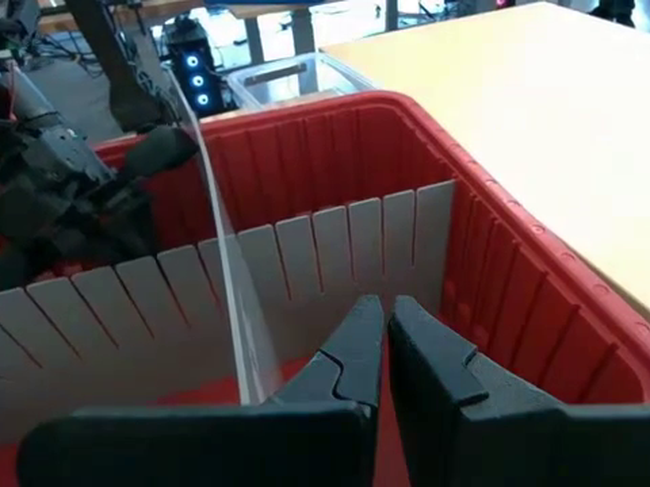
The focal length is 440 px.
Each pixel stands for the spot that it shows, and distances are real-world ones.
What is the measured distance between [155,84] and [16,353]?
0.451 meters

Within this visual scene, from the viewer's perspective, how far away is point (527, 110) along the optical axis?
792 millimetres

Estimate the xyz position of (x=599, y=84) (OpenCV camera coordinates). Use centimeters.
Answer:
(55.2, -32.0, 84.9)

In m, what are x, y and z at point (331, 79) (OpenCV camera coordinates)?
(0.012, -0.295, 0.789)

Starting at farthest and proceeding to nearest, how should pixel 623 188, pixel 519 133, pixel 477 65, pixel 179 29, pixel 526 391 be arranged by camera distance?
pixel 179 29, pixel 477 65, pixel 519 133, pixel 623 188, pixel 526 391

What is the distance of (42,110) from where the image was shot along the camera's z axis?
1.094 ft

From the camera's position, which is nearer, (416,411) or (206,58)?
(416,411)

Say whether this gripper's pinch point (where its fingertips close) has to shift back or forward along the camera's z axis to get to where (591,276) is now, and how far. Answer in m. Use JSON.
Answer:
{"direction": "forward", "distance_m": 0.170}

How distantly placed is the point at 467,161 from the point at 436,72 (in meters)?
0.660

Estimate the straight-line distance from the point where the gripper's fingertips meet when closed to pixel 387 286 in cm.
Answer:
33.9

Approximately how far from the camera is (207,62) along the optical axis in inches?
106.40

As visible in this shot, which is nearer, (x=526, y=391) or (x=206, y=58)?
(x=526, y=391)

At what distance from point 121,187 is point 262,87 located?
1.626 feet

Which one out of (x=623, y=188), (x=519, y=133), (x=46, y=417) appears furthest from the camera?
(x=519, y=133)

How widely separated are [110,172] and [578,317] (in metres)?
0.359

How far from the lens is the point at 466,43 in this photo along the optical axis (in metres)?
1.080

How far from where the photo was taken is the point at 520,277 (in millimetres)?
321

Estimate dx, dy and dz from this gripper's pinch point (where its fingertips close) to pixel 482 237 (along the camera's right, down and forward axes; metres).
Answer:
(0.115, -0.023, 0.253)

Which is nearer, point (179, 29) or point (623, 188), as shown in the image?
point (623, 188)

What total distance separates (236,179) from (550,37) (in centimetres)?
98.9

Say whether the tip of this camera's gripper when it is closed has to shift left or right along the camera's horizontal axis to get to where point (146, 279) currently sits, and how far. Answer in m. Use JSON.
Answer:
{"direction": "left", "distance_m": 0.160}

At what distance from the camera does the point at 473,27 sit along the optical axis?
3.862 ft

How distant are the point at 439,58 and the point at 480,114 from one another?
0.302 m

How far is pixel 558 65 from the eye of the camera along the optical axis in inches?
36.83

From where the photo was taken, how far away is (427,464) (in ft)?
0.232

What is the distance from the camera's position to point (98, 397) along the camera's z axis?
42.4cm

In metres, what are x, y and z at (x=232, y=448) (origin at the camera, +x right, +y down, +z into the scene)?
(-0.007, 0.016, 0.036)
